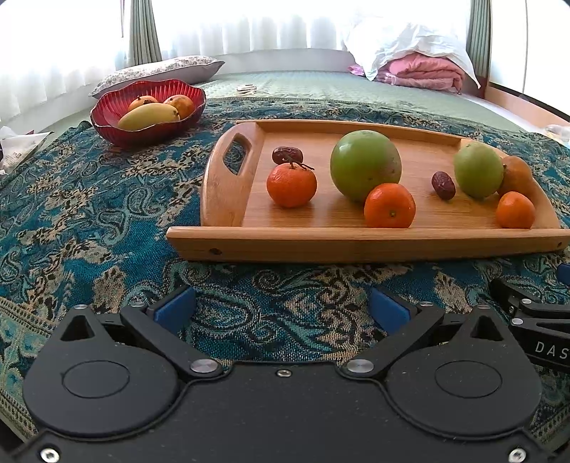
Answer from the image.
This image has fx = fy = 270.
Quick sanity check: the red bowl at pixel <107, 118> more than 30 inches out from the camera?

no

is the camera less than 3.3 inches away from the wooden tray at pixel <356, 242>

no

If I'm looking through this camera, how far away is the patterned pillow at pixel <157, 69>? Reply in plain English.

From the lens, the patterned pillow at pixel <157, 69> is about 39.8 inches away.

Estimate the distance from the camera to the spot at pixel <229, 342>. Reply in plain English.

The spot at pixel <229, 342> is at a depth of 4.9 inches.

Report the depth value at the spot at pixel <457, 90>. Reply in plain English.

The spot at pixel <457, 90> lies at roughly 44.2 inches from the camera.

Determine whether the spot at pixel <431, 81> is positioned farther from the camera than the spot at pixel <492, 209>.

yes

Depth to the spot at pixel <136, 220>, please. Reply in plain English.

The estimated depth of the spot at pixel <136, 220> from the camera is 8.1 inches.

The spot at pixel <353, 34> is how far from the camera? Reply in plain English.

Measured from the camera, the spot at pixel <353, 34> is 47.4 inches away.

